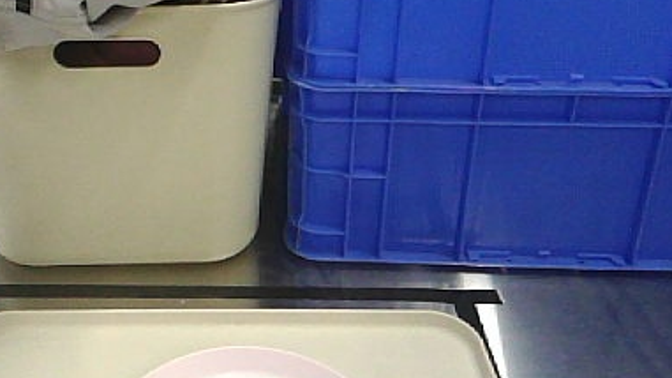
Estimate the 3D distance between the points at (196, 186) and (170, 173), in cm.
2.3
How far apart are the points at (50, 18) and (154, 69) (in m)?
0.13
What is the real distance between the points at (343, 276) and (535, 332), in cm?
15.3
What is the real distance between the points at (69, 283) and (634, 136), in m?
0.46
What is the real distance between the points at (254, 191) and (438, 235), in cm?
15.5
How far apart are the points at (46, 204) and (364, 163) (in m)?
0.25
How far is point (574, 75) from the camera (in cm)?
64.8
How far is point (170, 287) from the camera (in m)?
0.72
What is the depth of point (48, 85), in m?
0.64
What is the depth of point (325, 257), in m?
0.72
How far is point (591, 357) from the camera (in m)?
0.63
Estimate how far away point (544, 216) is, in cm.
70.1
